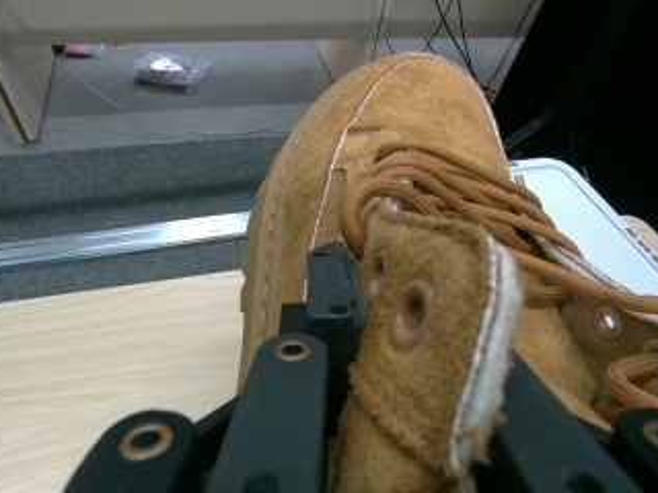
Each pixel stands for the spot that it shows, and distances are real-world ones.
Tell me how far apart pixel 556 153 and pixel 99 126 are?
1.556 m

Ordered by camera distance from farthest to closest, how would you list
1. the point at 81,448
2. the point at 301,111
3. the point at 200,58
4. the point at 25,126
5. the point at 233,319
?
1. the point at 200,58
2. the point at 301,111
3. the point at 25,126
4. the point at 233,319
5. the point at 81,448

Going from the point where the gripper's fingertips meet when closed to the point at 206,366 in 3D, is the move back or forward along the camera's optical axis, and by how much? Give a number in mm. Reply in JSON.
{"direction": "forward", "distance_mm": 289}

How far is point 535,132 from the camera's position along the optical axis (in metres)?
1.415

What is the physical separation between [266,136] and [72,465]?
1417 millimetres

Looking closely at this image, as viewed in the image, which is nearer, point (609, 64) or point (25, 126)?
point (609, 64)

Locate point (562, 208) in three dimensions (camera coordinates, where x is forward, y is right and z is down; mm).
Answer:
(339, 176, -29)

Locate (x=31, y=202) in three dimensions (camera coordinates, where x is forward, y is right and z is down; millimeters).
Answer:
(1309, -886, -132)

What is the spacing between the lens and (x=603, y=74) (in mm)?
1215

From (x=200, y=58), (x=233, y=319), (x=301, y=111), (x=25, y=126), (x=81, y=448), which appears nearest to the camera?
(x=81, y=448)

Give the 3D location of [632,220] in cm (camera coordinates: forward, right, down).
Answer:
(60.8, 41.2, -3.5)

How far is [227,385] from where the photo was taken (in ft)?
1.292

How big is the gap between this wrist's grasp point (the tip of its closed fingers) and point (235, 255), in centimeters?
120.2

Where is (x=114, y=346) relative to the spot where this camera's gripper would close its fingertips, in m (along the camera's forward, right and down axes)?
(0.291, -0.205, 0.084)

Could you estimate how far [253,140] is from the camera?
1.610m

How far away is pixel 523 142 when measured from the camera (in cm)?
144.4

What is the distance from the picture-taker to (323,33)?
1447 millimetres

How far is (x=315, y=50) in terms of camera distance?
82.25 inches

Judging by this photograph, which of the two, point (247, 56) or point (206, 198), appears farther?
point (247, 56)

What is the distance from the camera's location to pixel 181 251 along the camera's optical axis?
1264 mm

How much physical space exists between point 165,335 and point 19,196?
1213mm

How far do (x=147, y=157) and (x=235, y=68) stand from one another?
65.7 centimetres

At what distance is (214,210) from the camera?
4.520ft

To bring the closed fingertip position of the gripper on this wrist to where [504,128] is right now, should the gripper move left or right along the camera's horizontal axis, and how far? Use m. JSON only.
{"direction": "right", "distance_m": 0.602}

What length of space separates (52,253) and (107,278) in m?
0.176

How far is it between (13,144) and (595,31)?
5.833ft
